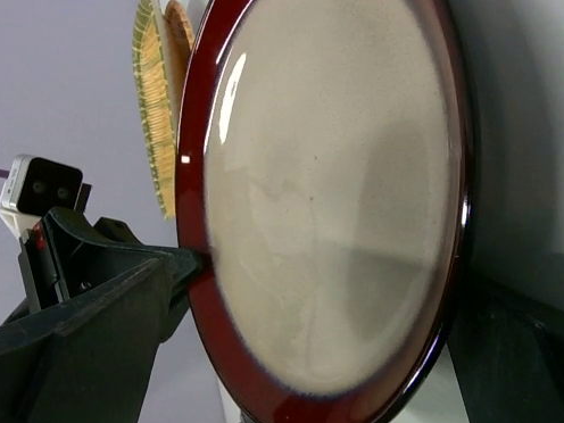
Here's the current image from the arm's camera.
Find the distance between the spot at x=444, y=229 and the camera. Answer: 12.1 centimetres
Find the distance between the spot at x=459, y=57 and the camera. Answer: 10.3 centimetres
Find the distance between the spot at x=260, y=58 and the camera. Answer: 21.1 centimetres
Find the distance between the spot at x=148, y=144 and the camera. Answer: 50.7 centimetres
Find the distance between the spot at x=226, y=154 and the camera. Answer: 24.7 centimetres
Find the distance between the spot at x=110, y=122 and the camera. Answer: 65.9 centimetres
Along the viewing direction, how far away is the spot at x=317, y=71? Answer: 17.4 centimetres
